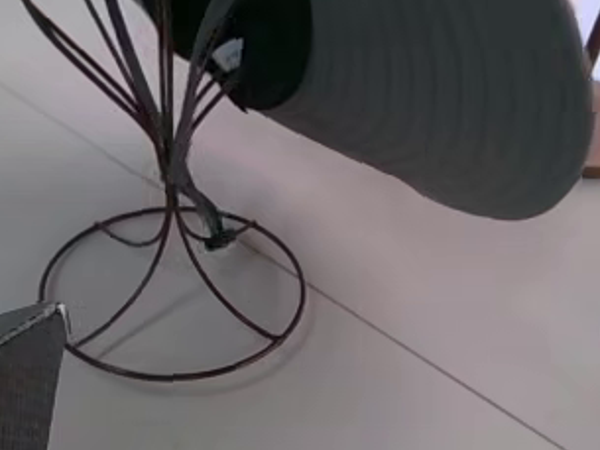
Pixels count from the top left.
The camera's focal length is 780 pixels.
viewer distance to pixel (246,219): 20 inches
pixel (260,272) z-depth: 19 inches
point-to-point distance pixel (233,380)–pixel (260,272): 3 inches
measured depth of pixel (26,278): 18 inches
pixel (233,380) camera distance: 16 inches
